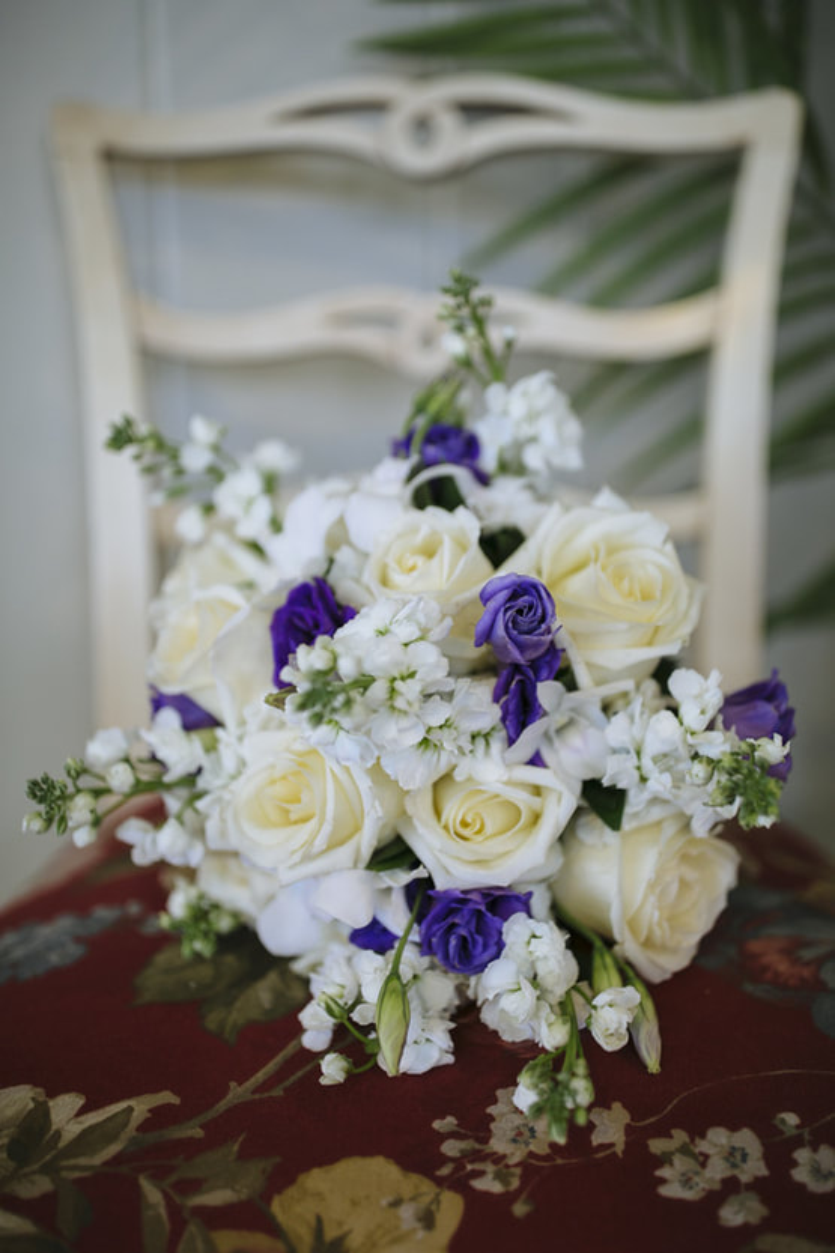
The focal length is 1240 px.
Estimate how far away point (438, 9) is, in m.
0.88
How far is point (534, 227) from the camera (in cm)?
89.4
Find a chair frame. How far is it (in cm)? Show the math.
Position in the image: (406, 315)
Endpoints: (75, 321), (774, 297)
Size in pixels = √((774 − 75)² + (321 − 297)²) = 699 px
Real size ≈ 45.1 cm
Distance from the camera = focal length × real size / size in pixels = 1240 × 45.1 / 699 = 80.0 cm
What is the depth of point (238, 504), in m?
0.59
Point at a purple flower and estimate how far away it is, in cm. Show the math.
Position in the image: (468, 925)
Endpoints: (423, 952), (528, 892)
Size in pixels = √((528 − 423)² + (952 − 892)²) = 121 px
Real size ≈ 4.6 cm
Distance from the camera = focal length × real size / size in pixels = 1240 × 4.6 / 121 = 47.1 cm
